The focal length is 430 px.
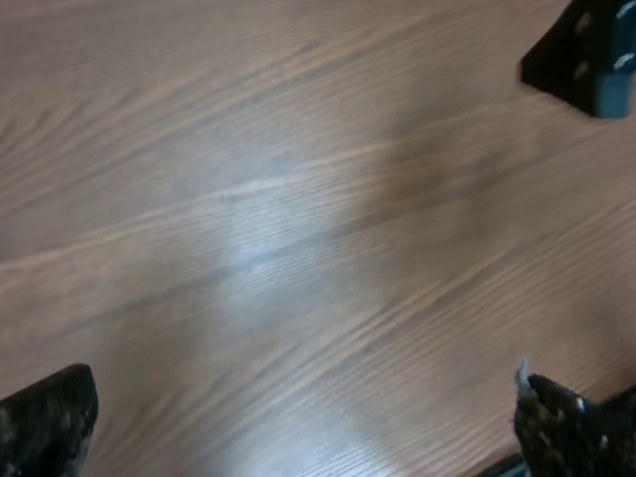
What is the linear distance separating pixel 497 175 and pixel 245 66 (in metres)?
0.302

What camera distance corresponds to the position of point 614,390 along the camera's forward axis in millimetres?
504

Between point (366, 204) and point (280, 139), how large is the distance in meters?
0.111

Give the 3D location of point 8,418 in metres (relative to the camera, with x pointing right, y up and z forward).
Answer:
(-0.050, -0.029, 0.068)

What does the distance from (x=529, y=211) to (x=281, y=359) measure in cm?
32.7

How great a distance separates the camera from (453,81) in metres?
0.491

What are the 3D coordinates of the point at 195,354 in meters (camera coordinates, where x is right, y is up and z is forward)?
(-0.115, -0.109, 0.401)

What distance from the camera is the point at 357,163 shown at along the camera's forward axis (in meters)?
0.455

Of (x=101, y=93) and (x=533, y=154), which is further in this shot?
(x=533, y=154)

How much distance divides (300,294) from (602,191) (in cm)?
39.4

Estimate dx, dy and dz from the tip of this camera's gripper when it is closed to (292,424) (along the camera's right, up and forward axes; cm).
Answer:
(-2.3, -14.7, 32.1)

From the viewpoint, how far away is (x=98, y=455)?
0.375 metres

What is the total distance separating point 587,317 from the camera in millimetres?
505

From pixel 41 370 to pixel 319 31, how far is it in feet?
1.395

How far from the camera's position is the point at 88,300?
0.384m

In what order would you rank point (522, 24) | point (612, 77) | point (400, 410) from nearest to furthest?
1. point (612, 77)
2. point (400, 410)
3. point (522, 24)

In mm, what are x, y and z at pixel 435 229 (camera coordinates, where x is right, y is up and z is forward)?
(127, 9, 469)

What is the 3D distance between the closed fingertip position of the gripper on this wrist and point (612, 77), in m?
0.197

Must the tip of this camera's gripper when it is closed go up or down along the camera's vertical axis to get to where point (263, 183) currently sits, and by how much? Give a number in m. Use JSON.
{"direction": "up", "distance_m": 0.089}

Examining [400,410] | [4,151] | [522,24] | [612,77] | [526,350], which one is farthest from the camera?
[522,24]

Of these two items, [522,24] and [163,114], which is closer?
[163,114]

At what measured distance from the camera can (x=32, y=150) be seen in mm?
384

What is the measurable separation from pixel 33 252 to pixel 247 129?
22.5 centimetres

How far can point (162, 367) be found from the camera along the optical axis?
393 mm

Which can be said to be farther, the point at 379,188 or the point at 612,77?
the point at 379,188

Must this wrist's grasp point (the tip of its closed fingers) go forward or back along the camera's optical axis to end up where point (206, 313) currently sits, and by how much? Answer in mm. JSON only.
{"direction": "forward", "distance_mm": 311}

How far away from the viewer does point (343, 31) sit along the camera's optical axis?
0.466 m
